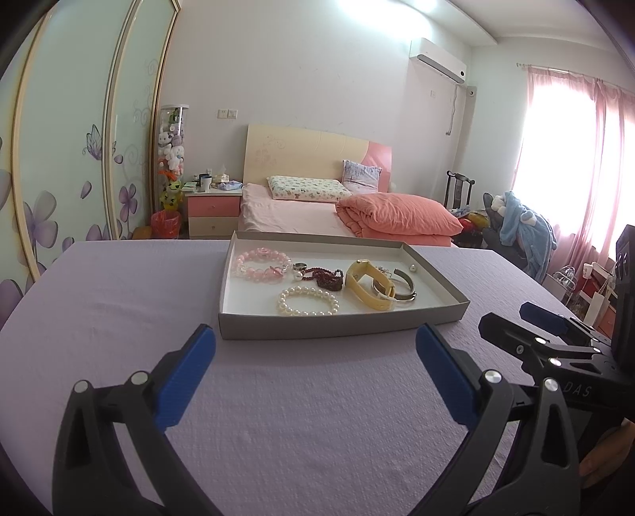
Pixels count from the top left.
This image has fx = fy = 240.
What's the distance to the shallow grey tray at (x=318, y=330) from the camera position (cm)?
24.3cm
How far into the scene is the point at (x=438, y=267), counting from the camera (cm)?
47.3cm
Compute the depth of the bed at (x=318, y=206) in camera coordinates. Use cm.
176.9cm
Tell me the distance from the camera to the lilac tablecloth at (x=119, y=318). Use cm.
20.7cm
